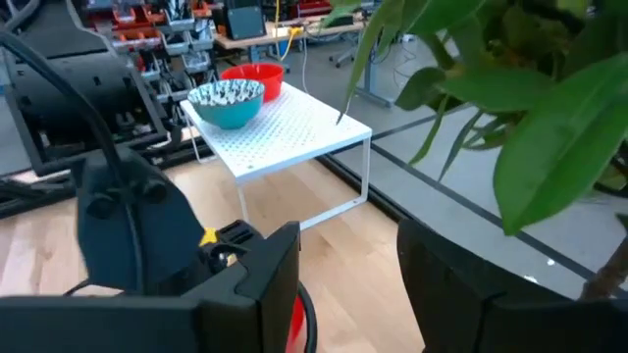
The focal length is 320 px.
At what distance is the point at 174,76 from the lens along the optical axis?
7.066ft

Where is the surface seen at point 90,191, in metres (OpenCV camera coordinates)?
(-0.116, 0.007, 0.162)

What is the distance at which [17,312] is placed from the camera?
3.5cm

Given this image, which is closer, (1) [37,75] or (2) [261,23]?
(1) [37,75]

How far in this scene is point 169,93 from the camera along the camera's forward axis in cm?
208.5

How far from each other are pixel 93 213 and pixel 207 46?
85.82 inches

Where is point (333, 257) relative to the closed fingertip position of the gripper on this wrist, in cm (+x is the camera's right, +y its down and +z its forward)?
(1.4, 9.4, 34.7)

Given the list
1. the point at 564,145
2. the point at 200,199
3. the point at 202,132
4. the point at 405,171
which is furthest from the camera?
the point at 405,171

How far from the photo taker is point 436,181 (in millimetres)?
2032

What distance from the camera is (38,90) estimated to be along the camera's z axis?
191 millimetres

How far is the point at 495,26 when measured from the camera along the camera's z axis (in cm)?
10.0

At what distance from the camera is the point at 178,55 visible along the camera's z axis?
207.6 centimetres

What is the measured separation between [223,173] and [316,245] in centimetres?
28.4

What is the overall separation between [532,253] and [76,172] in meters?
1.806

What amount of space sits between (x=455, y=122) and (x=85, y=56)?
114.43 inches

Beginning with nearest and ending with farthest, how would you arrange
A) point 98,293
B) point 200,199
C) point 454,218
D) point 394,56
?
point 98,293
point 200,199
point 454,218
point 394,56

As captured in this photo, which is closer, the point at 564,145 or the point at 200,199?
the point at 564,145

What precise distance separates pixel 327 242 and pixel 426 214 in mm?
1436

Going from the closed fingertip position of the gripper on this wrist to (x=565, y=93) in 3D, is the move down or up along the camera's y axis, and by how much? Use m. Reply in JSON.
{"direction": "up", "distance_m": 0.040}

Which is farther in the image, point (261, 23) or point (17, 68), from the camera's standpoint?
point (261, 23)

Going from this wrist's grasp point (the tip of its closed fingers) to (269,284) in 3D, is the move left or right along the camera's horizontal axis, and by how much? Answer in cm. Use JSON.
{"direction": "left", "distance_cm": 2.0}

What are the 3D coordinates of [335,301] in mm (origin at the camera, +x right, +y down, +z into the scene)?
(24, 154, 397)

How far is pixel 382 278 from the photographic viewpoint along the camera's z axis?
1.382 feet

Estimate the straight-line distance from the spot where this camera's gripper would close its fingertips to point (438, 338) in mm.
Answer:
43

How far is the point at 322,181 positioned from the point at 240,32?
1954 millimetres

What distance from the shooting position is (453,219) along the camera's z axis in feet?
5.705

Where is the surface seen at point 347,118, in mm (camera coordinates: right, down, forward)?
(53, -100, 523)
